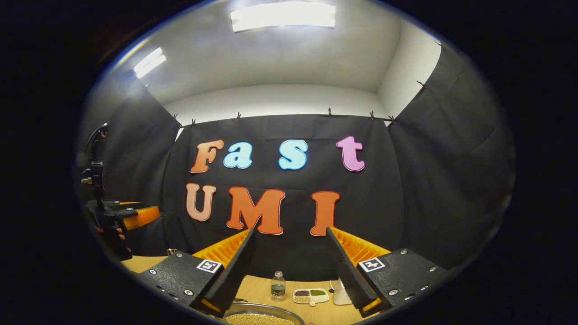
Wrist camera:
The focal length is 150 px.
The z-distance from the camera to the spot at <188, 246> is 67.2 centimeters.
The spot at <272, 211> and the spot at <188, 246> are 60.4 centimeters apart.
The distance from the camera to the spot at <249, 215> is 77.3 centimeters.
Between the spot at <325, 276> and the spot at <313, 124>, the one that lies farther from the camera is the spot at <313, 124>.
